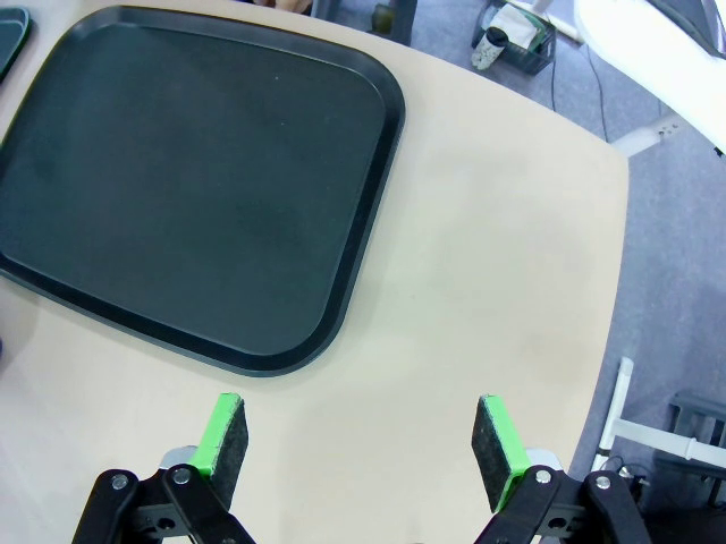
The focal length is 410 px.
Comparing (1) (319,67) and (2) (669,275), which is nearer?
(1) (319,67)

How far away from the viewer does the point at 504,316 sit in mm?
316

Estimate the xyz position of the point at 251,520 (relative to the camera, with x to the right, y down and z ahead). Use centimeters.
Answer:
(-8.7, 18.6, 27.3)

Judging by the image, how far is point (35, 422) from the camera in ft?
0.816

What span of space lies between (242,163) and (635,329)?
1482 millimetres

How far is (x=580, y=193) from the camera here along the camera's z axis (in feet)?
1.109

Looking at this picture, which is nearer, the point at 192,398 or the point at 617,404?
the point at 192,398

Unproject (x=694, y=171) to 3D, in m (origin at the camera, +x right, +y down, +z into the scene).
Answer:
(1.519, -0.505, 1.389)

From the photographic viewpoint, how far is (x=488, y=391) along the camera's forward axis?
0.309 metres

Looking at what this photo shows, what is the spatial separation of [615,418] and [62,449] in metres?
1.500

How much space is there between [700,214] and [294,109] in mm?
1900

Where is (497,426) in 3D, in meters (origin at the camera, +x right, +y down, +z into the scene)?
(0.041, 0.044, 0.115)

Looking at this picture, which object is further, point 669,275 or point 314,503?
point 669,275

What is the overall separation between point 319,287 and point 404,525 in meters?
0.204

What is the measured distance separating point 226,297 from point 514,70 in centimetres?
142.4

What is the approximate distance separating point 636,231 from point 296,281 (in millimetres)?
1483

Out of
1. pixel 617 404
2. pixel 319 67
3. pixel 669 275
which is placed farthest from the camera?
pixel 669 275

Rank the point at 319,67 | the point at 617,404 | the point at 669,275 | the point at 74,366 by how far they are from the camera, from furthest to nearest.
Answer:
the point at 669,275, the point at 617,404, the point at 319,67, the point at 74,366

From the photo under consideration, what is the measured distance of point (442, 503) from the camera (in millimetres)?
297

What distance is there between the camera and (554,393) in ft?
1.043

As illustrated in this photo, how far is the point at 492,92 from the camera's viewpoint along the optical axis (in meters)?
0.332

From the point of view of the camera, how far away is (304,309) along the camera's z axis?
0.290 m

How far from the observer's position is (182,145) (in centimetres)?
28.6
